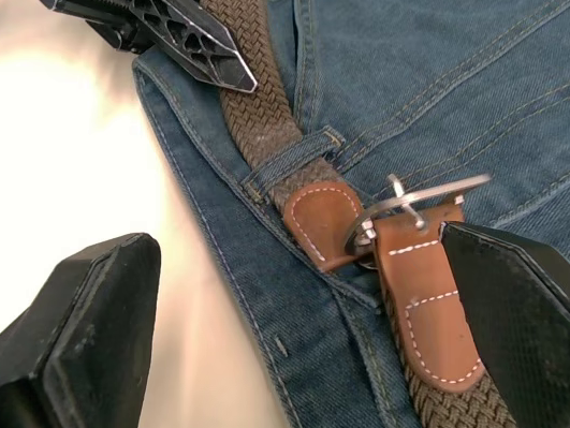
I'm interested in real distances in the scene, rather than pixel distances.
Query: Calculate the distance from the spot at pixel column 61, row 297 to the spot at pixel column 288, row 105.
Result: 16.0 cm
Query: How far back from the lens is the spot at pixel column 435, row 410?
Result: 12.8 cm
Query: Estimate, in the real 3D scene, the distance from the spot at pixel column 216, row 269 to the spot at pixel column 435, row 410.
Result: 9.9 cm
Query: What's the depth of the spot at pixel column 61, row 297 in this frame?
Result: 6.3 cm
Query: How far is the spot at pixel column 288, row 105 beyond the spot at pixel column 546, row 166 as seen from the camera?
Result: 3.6 cm
